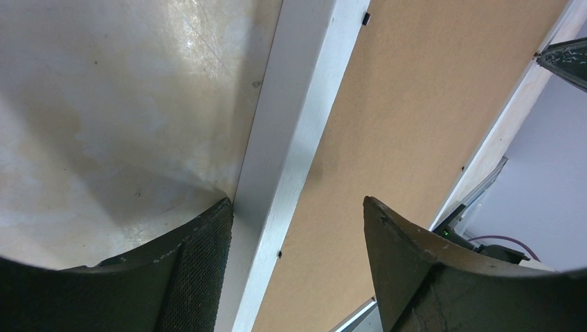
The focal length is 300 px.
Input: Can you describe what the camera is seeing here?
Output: Two dark gripper fingers reach in from the bottom of the view, over a pale, scuffed surface on the left and a flat brown panel on the right. A long, light-coloured strip runs diagonally between them. Along the right side there is another pale edge, with some dark parts and a thin cable beyond it.
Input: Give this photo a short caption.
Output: Black gripper fingers beside a pale-edged brown panel
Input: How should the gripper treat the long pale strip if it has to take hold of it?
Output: Close the fingers gently across its narrow width, and check whether it is fixed down before pulling.
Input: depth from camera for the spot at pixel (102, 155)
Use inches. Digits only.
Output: 3.8
